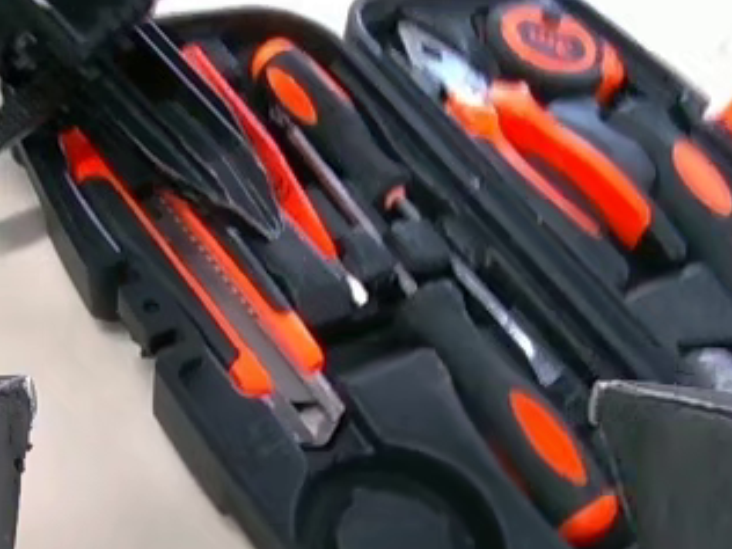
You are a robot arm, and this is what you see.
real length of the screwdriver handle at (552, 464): 9cm
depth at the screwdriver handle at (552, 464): 26cm
